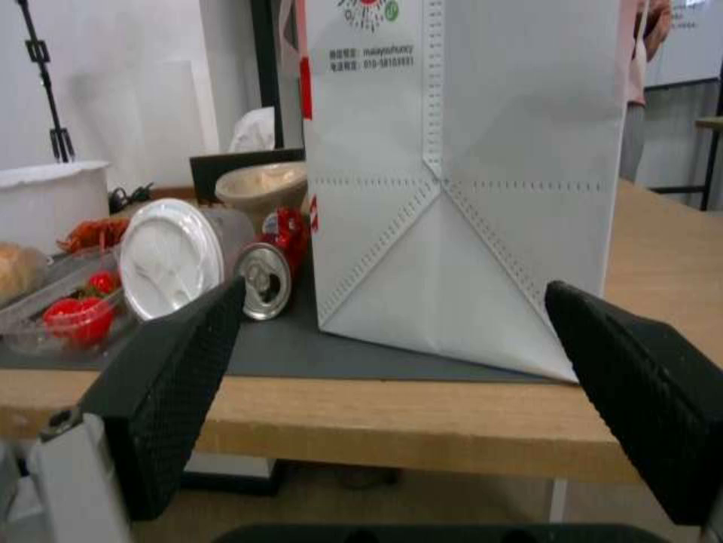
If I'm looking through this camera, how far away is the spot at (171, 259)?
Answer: 30.1 centimetres
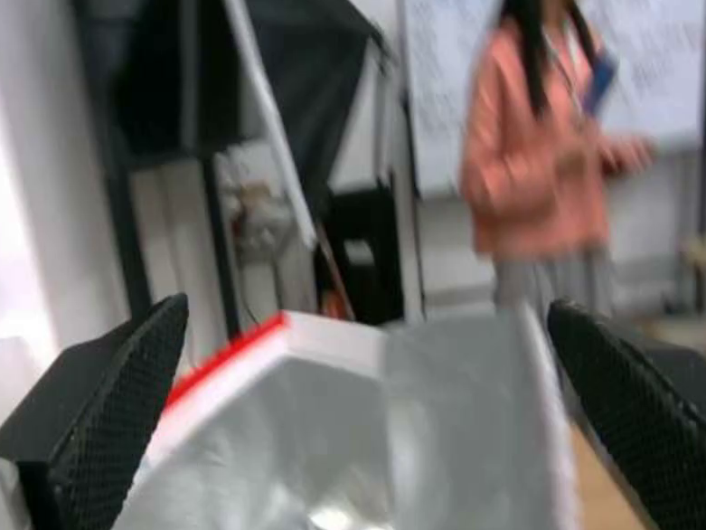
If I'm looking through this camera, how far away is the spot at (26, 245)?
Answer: 69.8 centimetres
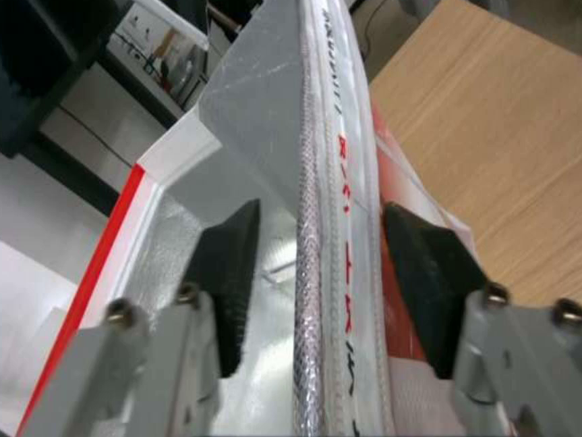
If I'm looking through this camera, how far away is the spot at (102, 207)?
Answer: 80.2 centimetres
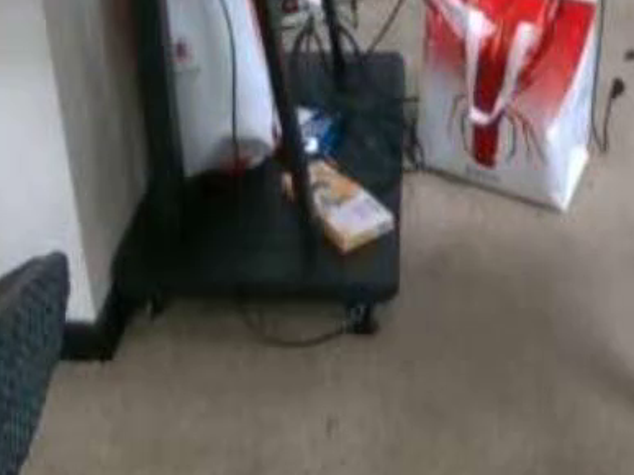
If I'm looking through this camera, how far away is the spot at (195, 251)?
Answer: 121.3 centimetres
